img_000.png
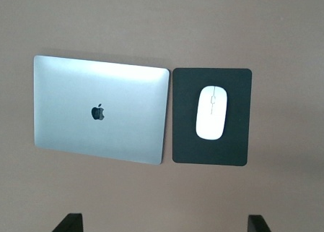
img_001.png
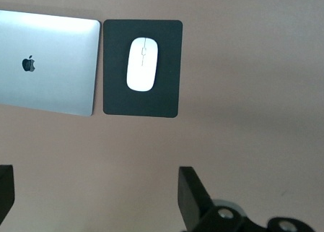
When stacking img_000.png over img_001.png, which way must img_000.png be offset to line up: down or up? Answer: up
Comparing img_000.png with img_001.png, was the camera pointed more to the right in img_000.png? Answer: no
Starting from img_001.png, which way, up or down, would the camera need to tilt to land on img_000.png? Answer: up
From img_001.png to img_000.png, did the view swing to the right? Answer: no
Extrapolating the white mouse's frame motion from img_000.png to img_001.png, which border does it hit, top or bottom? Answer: top
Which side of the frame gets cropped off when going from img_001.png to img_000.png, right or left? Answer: right
